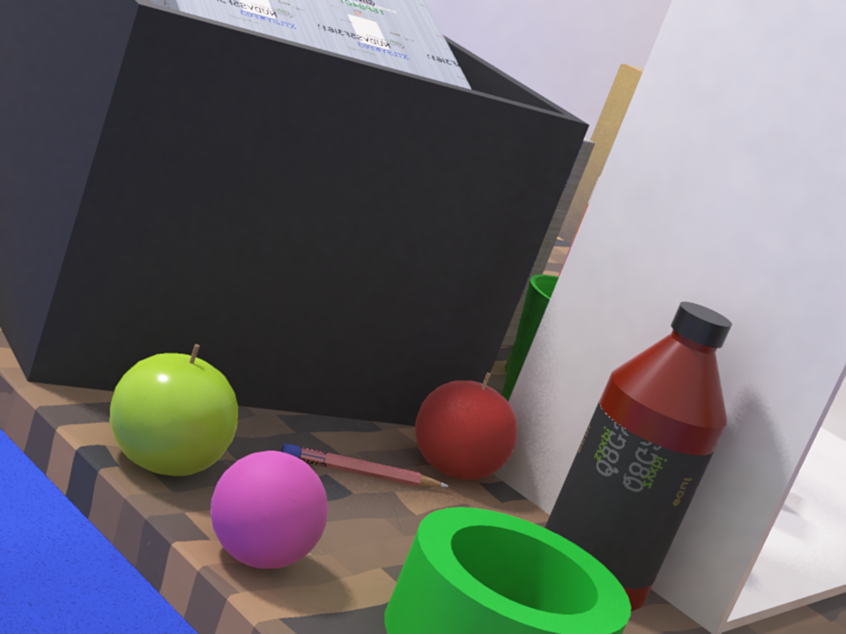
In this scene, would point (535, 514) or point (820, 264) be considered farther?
point (535, 514)

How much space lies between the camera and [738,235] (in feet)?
2.684

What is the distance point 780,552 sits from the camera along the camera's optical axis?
96.0 centimetres

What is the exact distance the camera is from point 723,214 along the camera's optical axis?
2.704ft

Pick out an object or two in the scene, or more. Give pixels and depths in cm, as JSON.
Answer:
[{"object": "pencil", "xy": [359, 467], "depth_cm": 85.6}, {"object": "bottle", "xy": [646, 452], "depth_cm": 78.2}]

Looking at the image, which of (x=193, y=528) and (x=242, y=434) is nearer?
(x=193, y=528)

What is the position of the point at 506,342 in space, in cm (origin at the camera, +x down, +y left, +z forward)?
(2.0, -6.7, 118.2)

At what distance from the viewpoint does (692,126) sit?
2.747 feet

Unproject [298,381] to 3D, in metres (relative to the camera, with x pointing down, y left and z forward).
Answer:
(0.040, 0.076, 0.903)

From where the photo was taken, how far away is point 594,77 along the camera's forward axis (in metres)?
3.260

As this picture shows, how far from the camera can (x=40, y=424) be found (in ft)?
2.599

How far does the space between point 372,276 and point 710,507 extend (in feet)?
0.794

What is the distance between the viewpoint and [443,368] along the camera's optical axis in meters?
0.950

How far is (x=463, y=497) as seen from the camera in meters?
0.883

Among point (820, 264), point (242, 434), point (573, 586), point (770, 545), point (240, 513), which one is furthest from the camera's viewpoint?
point (770, 545)

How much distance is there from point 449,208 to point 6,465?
1.722 m

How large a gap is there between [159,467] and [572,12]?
262.9cm

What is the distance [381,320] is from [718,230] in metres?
0.215
